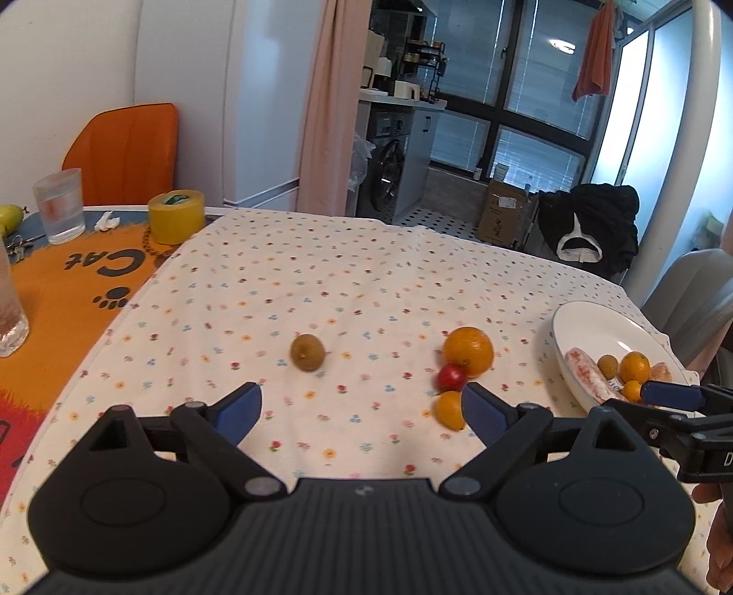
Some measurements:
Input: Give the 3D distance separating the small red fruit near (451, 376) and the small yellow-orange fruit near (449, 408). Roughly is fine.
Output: Approximately 29 mm
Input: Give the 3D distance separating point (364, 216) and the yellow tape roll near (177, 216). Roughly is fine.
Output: Approximately 1479 mm
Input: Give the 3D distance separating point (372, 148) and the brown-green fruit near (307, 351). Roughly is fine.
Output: Approximately 1342 mm
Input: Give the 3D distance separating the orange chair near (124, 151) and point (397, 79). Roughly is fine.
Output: Approximately 2240 mm
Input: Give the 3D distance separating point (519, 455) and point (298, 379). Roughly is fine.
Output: Approximately 203 mm
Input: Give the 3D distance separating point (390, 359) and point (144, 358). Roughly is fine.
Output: Approximately 207 mm
